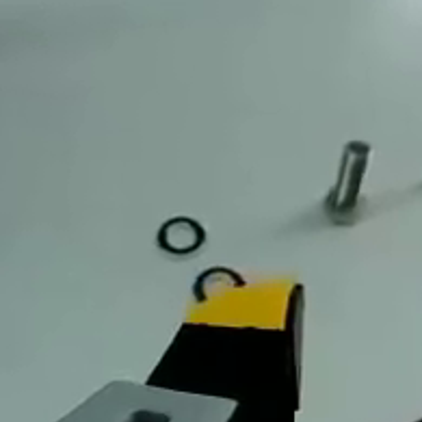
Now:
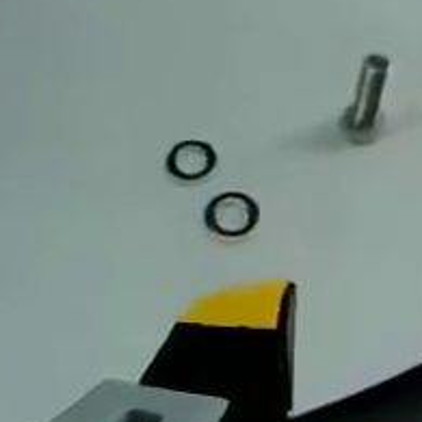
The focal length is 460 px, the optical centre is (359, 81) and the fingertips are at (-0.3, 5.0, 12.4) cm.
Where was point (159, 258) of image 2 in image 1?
[148, 326]
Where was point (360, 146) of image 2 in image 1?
[342, 226]
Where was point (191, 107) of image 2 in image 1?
[180, 185]
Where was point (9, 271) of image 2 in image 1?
[0, 328]
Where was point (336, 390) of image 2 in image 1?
out of view
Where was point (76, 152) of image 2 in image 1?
[68, 221]
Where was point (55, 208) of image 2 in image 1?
[46, 273]
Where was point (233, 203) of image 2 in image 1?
[220, 277]
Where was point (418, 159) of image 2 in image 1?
[399, 238]
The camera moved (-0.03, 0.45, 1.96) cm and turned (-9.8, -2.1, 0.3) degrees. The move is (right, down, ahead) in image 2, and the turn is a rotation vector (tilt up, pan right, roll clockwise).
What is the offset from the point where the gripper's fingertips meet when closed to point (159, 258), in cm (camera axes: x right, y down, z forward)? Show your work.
In image 1: (148, 326)
Lens distortion: too large to triangulate
Depth ≈ 24.7 cm
Right of the camera ≈ -12.3 cm
Down from the camera ≈ 10.8 cm
From the fingertips = (right, down, depth) − fingertips = (-12.3, 10.8, 24.7) − (-0.3, 5.0, 12.4) = (-12.0, 5.8, 12.3) cm
If I closed now, would that point be between the fingertips? no
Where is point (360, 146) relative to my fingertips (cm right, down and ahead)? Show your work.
In image 1: (342, 226)
Lens distortion: small
Corrected for the turn = (342, 226) rotated by (9.8, 2.1, -0.3) degrees = (360, 143)
Parallax in y = 143 − 146 = -3 px, too small to triangulate
Depth ≈ 33.1 cm
Right of the camera = (x − centre x) × depth ÷ focal length = (360 − 359) × 33.1 ÷ 460 = 0.1 cm
Down from the camera = (y − centre y) × depth ÷ focal length = (146 − 81) × 33.1 ÷ 460 = 4.7 cm
From the fingertips = (right, down, depth) − fingertips = (0.1, 4.7, 33.1) − (-0.3, 5.0, 12.4) = (0.4, -0.3, 20.7) cm
If I closed now, would that point be between the fingertips? no
